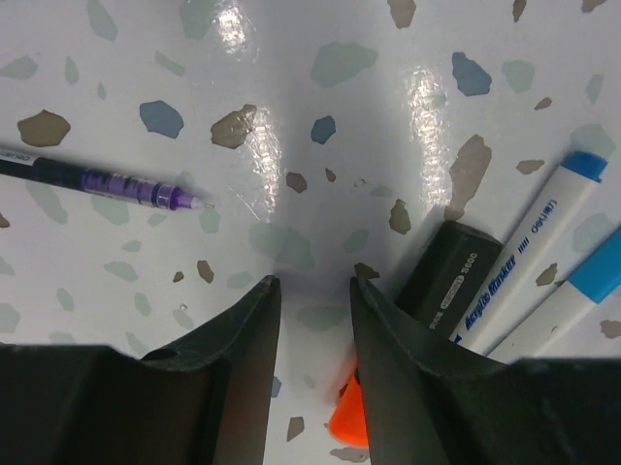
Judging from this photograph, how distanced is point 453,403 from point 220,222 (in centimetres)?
11.6

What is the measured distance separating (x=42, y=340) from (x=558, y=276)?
0.23 m

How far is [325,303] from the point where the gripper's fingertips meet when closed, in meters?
0.01

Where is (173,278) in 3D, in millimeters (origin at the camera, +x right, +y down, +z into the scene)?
(-60, 17, 158)

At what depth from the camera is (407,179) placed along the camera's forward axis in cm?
13.4

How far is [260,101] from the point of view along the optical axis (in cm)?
12.8

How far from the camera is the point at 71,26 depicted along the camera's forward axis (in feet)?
0.41

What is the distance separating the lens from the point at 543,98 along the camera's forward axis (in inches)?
4.72

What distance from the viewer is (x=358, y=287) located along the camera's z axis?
0.14 meters

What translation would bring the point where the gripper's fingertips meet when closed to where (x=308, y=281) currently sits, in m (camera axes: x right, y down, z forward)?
(-0.003, -0.001, 0.004)

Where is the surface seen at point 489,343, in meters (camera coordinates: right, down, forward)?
(0.071, 0.044, 0.158)

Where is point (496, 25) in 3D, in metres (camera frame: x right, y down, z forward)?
(0.054, -0.064, 0.113)

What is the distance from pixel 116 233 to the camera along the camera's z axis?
15.3 cm

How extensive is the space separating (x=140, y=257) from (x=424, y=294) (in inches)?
4.45

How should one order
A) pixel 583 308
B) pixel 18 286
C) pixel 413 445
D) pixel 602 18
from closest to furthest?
pixel 413 445
pixel 602 18
pixel 583 308
pixel 18 286

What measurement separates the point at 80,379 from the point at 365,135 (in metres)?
0.11

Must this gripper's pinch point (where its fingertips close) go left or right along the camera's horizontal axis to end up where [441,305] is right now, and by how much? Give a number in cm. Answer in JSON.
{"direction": "right", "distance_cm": 4.6}

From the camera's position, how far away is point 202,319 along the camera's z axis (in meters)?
0.17

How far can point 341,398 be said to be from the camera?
162 millimetres

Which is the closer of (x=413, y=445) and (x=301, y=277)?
(x=413, y=445)

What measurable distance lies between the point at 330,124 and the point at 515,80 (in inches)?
2.36

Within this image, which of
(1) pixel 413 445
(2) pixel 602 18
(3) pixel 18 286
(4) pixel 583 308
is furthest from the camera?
(3) pixel 18 286

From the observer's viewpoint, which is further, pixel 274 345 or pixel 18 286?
pixel 18 286

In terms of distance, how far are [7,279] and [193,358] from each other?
0.488 feet

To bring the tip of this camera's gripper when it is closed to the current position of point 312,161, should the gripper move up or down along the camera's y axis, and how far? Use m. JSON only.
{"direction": "up", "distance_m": 0.045}

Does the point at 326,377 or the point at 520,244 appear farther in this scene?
the point at 326,377

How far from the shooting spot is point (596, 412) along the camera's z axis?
3.0 centimetres
